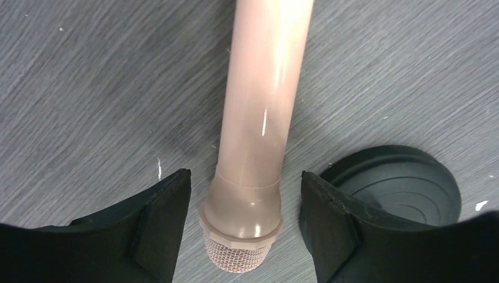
From fingertips to the black round-based stand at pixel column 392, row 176, what's the distance? I need it in inches. No need to be exact. Digits only.
Answer: 4
